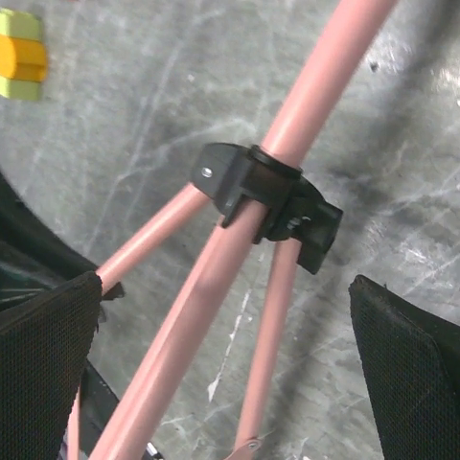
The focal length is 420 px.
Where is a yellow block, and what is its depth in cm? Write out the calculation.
Position in the image: (18, 61)
Opposite edges: (13, 79), (21, 40)
Size in the image = √((21 − 13)² + (79 − 40)²) = 40 px
Physical size ≈ 3.8 cm
Depth = focal length × physical size / size in the image = 420 × 3.8 / 40 = 39.9 cm
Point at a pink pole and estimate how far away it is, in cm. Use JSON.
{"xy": [357, 19], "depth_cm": 14.9}
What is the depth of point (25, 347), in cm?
9.7
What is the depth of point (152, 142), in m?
0.322
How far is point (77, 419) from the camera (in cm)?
46.2
